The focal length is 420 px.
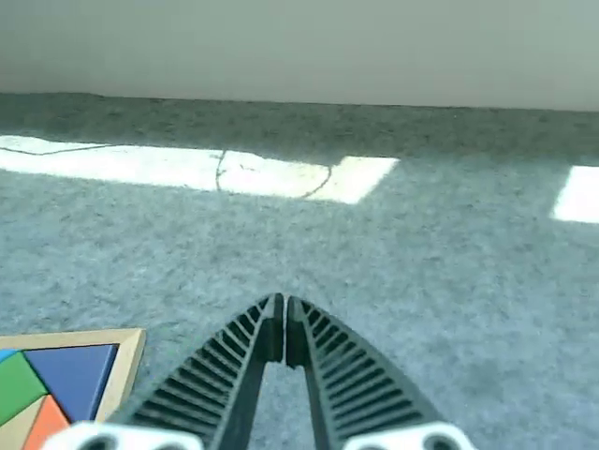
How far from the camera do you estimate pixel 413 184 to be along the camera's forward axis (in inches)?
12.69

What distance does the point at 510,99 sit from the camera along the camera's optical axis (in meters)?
0.40

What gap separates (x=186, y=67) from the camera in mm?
429

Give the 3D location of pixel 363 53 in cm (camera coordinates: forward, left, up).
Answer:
(39.3, -4.9, 15.9)

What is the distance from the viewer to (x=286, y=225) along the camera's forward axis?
291mm

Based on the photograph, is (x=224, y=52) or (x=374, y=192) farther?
(x=224, y=52)

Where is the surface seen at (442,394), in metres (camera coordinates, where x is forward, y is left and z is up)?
(0.200, -0.062, -0.080)

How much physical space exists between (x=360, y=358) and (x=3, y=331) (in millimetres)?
228

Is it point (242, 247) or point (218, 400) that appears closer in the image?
point (218, 400)

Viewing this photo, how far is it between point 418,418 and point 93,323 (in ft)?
0.69

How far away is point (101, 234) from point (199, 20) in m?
0.23

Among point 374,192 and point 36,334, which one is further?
point 374,192

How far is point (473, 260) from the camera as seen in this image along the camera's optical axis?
26.3 centimetres

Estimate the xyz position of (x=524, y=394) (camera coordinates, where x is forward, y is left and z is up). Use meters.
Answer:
(0.199, -0.100, -0.079)

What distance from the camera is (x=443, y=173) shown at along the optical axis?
33.1 cm

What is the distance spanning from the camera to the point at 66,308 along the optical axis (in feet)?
0.80

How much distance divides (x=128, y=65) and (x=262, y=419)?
0.39 m

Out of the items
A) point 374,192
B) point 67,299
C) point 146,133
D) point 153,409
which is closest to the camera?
point 153,409

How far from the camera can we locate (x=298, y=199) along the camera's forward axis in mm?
311

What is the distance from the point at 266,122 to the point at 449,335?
0.863 ft

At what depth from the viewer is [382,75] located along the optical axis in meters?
0.40

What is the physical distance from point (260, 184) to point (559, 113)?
0.29 metres

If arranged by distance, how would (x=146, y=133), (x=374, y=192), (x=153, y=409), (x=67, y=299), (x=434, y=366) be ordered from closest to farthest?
1. (x=153, y=409)
2. (x=434, y=366)
3. (x=67, y=299)
4. (x=374, y=192)
5. (x=146, y=133)
